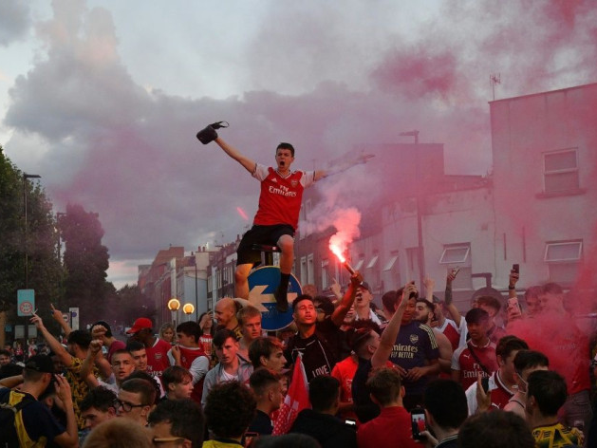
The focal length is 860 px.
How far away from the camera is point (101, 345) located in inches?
331

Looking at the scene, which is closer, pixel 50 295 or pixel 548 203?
pixel 548 203

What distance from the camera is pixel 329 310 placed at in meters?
9.28

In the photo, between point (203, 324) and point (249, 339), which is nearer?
point (249, 339)

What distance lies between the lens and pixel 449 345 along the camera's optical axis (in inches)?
352

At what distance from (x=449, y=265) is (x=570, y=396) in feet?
69.1

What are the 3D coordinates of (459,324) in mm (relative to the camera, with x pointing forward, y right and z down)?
(11090, 2075, 1288)

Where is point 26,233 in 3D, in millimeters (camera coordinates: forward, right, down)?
(39540, -12548, 415)

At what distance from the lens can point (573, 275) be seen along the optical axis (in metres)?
20.4

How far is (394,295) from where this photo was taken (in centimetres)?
945

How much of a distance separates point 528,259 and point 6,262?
1140 inches

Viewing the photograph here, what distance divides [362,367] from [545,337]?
7.45ft

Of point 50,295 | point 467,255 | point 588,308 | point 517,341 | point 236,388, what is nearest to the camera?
point 236,388

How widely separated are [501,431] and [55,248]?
50151 millimetres

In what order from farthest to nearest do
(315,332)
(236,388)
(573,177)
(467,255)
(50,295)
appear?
(50,295) > (467,255) > (573,177) > (315,332) > (236,388)

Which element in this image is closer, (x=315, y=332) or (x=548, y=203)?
(x=315, y=332)

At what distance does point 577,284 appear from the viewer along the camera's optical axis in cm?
1721

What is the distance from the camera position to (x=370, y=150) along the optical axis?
23.0 metres

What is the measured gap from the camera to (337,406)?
6573 millimetres

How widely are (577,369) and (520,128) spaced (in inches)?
558

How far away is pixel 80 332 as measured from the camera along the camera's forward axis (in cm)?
928

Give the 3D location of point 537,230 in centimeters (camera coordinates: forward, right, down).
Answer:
(2236, 619, 16)

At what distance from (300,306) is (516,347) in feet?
7.48
